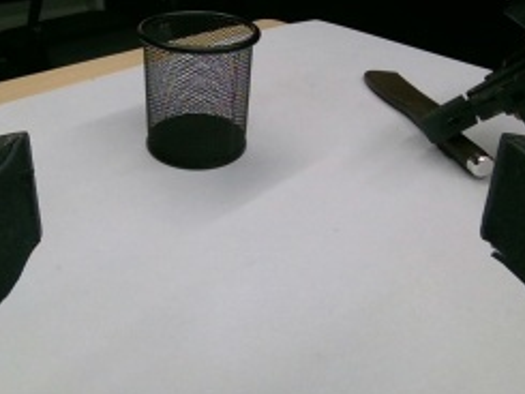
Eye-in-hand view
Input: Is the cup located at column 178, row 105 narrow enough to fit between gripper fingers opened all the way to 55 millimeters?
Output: no
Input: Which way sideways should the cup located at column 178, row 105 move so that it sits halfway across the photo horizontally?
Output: right
